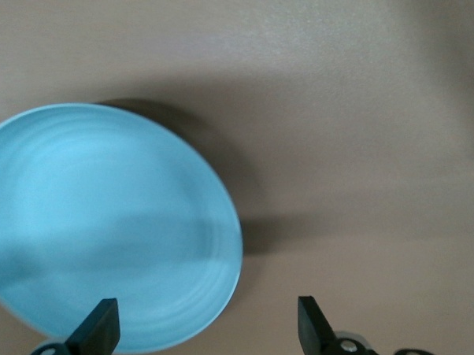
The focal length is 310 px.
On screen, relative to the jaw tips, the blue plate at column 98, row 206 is higher.
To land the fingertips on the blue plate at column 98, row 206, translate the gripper 9 centimetres left, 4 centimetres up and 7 centimetres forward.
